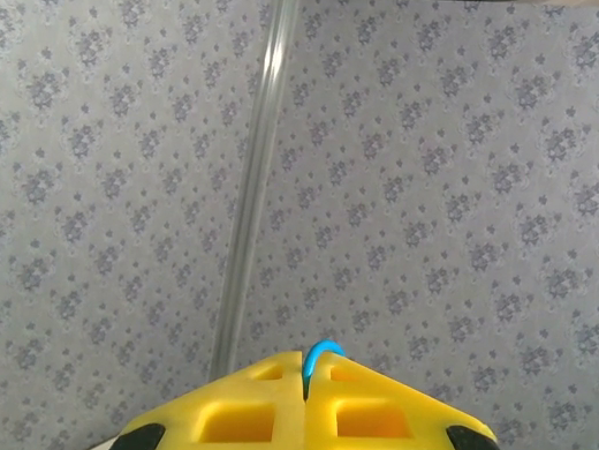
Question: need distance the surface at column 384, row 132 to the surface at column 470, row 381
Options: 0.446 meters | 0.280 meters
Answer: 0.446 meters

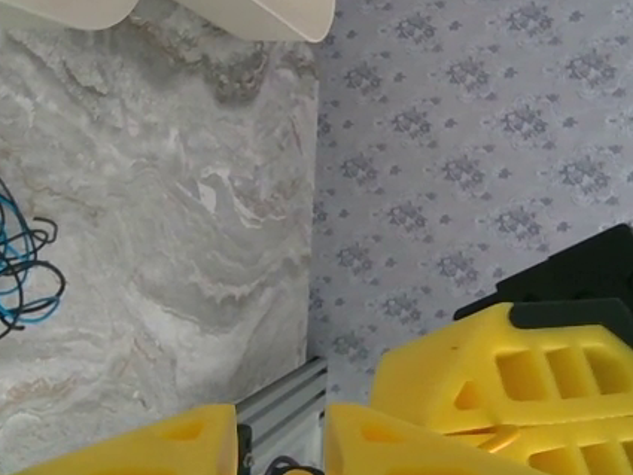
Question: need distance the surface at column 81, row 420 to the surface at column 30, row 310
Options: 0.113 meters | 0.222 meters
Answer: 0.113 meters

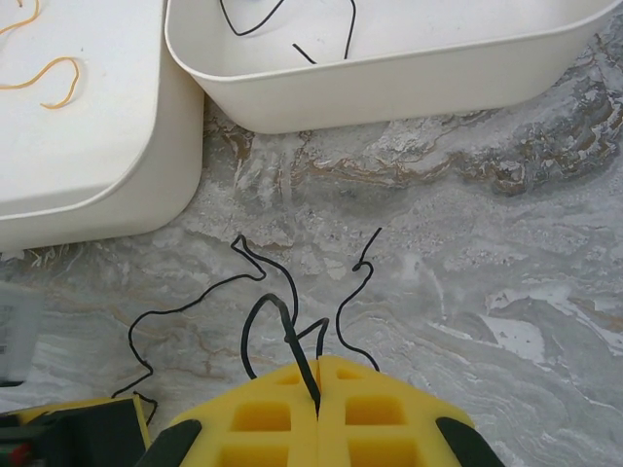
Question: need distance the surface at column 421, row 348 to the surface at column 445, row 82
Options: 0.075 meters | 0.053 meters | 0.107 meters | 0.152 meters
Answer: 0.152 meters

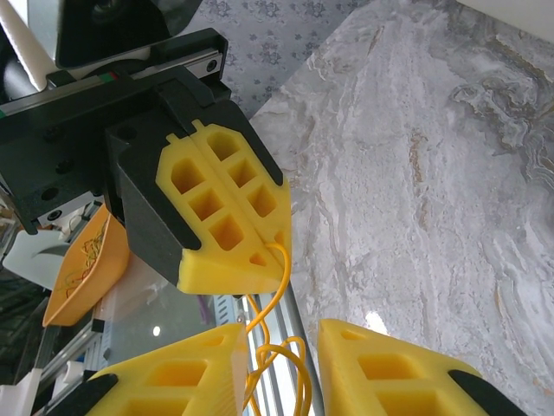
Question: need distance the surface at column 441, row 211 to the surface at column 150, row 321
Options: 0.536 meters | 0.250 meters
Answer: 0.536 meters

